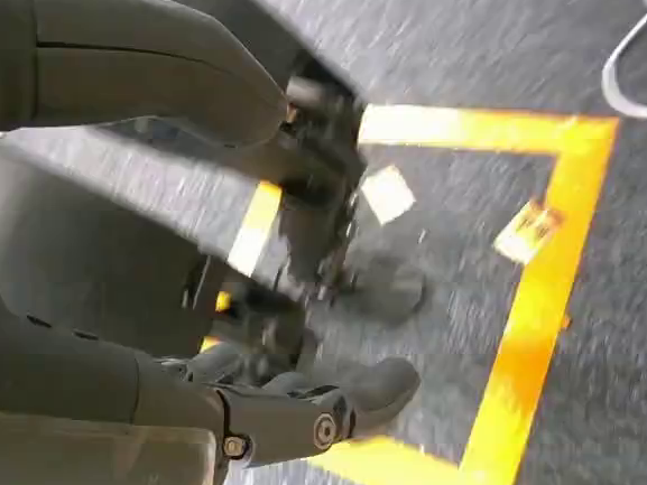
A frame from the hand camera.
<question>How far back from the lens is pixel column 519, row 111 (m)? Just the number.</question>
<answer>0.821</answer>
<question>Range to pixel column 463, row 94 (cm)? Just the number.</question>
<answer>85.8</answer>
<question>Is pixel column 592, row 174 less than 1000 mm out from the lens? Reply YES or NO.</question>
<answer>YES</answer>
